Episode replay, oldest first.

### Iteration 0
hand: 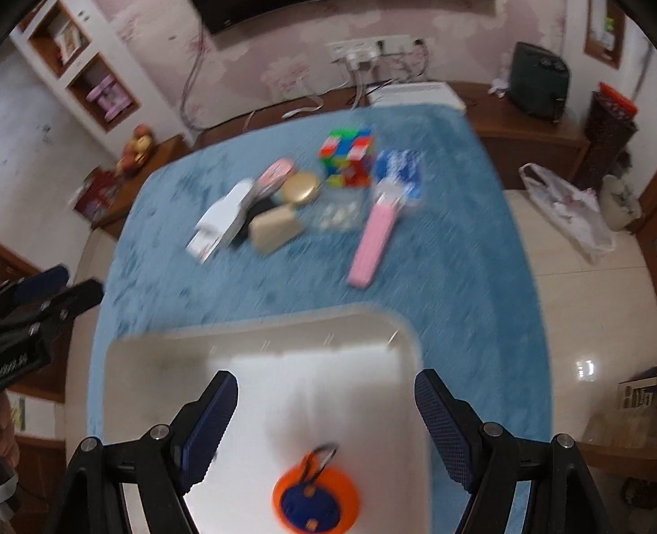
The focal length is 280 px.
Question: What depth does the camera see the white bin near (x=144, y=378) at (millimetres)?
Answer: 259 mm


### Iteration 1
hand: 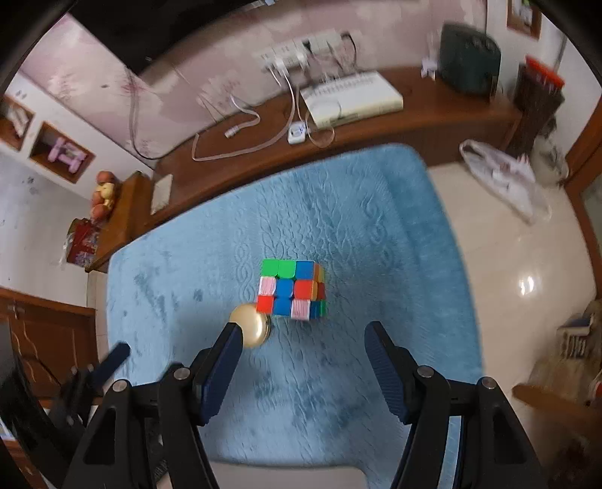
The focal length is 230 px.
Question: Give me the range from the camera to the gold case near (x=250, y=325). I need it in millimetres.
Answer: 256 mm

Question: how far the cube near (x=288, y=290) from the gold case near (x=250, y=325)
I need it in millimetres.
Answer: 79 mm

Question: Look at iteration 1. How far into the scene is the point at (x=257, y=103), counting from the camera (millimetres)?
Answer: 819 mm

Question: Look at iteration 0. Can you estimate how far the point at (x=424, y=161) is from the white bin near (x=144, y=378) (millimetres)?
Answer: 444 mm

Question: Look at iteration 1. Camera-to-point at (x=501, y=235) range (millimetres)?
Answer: 746 mm

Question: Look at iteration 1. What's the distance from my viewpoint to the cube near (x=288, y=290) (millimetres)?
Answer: 213 mm

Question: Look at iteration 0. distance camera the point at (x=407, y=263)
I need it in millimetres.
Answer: 274 mm

